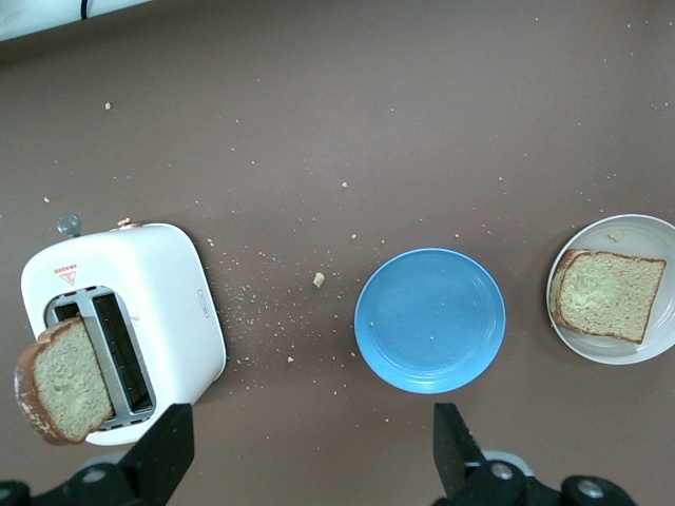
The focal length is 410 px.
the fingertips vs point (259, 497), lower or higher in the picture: higher
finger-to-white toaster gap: 12.3 in
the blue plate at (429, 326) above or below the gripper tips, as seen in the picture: above
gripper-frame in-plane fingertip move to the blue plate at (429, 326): right by 5.1 in; down by 2.5 in
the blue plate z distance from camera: 21.8 in
